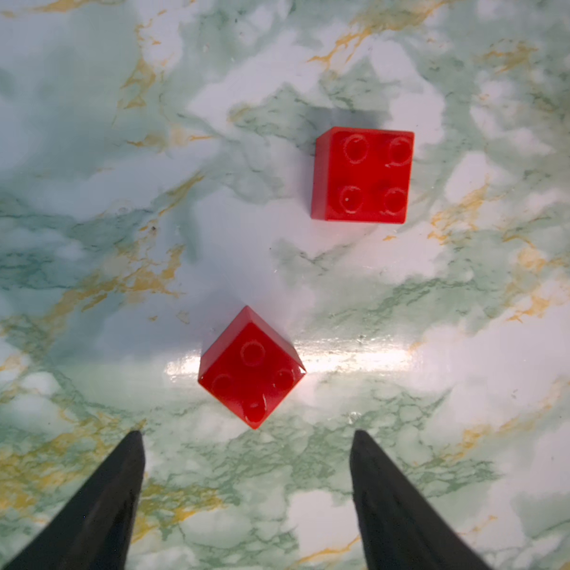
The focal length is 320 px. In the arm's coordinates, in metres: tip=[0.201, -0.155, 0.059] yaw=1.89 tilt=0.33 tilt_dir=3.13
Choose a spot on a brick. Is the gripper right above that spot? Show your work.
Brick: pixel (251, 368)
Going straight down, the gripper lands at: (232, 396)
Gap right in the image ~ 0.009 m
Gap up in the image ~ 0.010 m
Image right, in the arm's axes = (cos(yaw), sin(yaw)) = (cos(1.89), sin(1.89)) = (-0.314, 0.949)
Image up, in the arm's axes = (-sin(yaw), cos(yaw)) = (-0.949, -0.314)
Move = gap right * image right + gap up * image up = 0.009 * (-0.314, 0.949) + 0.010 * (-0.949, -0.314) = (-0.012, 0.005) m
Goal = tip + move = (0.201, -0.155) + (-0.012, 0.005) = (0.189, -0.150) m
Length of the move = sqrt((-0.012)**2 + 0.005**2) = 0.013 m
Lined up (within 0.02 m)? 0.013 < 0.02, so yes
